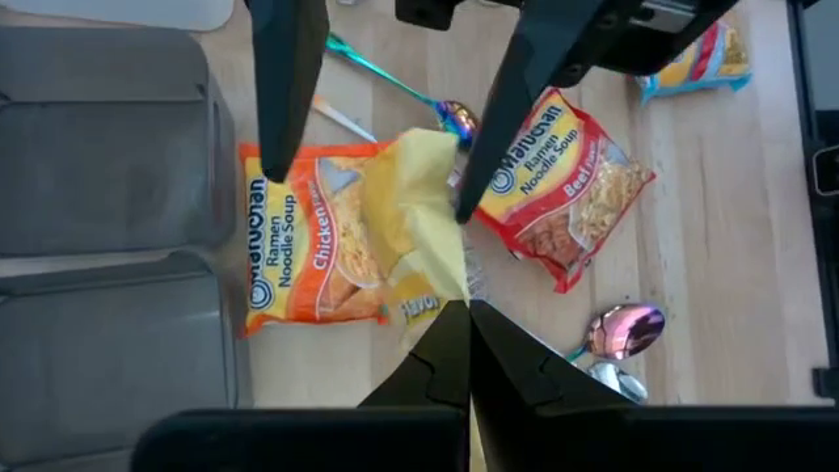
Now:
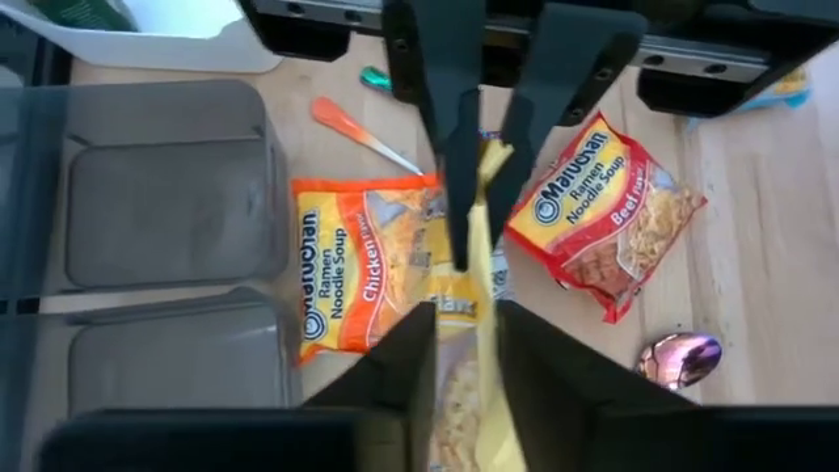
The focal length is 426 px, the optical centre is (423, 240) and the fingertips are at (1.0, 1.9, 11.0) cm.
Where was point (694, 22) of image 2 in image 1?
out of view
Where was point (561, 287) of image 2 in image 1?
[514, 258]
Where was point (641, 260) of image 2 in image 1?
[592, 231]
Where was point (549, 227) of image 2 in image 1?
[504, 197]
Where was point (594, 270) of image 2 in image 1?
[546, 241]
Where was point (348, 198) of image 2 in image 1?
[298, 164]
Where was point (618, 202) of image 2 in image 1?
[571, 174]
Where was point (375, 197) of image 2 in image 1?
[327, 164]
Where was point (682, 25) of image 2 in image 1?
out of view
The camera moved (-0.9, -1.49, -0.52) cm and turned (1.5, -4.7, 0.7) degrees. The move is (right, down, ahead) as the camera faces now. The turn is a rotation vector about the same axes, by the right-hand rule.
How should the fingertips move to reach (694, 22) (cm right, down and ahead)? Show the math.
In image 1: out of view, so can't triangulate
Estimated depth ≈ 13.2 cm
Right of the camera = (x − centre x) × depth ÷ focal length = (694 − 423) × 13.2 ÷ 426 = 8.4 cm
Down from the camera = (y − centre y) × depth ÷ focal length = (22 − 240) × 13.2 ÷ 426 = -6.8 cm
From the fingertips = (right, down, depth) − fingertips = (8.4, -6.8, 13.2) − (1.0, 1.9, 11.0) = (7.4, -8.7, 2.2) cm
Between the fingers? no
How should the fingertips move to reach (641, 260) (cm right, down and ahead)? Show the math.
In image 1: (592, 231)
Lens distortion: small
With the camera's turn undone = (592, 231) rotated by (-1.5, 4.7, -0.7) degrees = (634, 240)
Shift in y = 240 − 260 = -20 px
Pixels from centre = 240 − 240 = 0 px
Depth = (focal length × move down − pixels from centre × move ahead) ÷ shift = (426 × (-1.49) − 0 × (-0.52)) ÷ (-20) = (-634.74 − 0) ÷ (-20) = -634.74 ÷ (-20) = 31.7 cm
Right of the camera ≈ 16.4 cm
Down from the camera ≈ 1.5 cm
From the fingertips = (right, down, depth) − fingertips = (16.4, 1.5, 31.7) − (1.0, 1.9, 11.0) = (15.4, -0.4, 20.7) cm
Between the fingers? no
